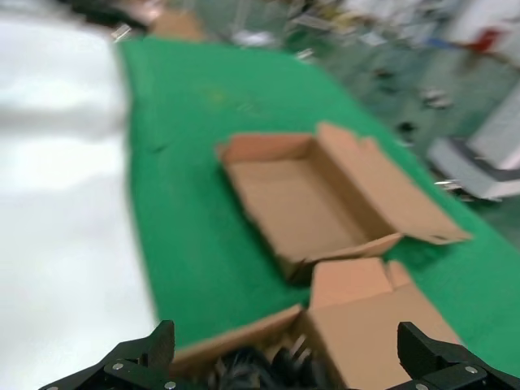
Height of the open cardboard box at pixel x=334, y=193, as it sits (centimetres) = 5.3
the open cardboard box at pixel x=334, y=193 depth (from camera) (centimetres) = 56.9
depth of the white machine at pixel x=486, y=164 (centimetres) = 219.1
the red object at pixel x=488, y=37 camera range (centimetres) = 561.1
